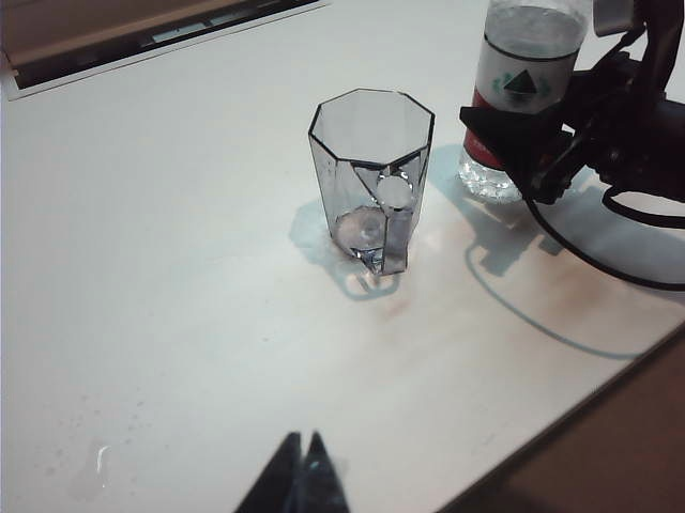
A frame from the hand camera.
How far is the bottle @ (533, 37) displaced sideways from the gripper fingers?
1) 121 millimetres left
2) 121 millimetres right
2
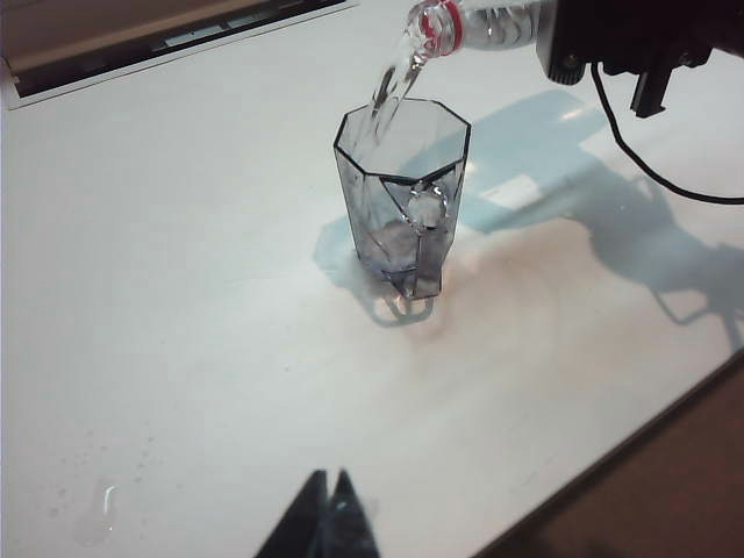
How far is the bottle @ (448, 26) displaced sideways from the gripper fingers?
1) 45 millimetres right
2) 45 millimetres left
1
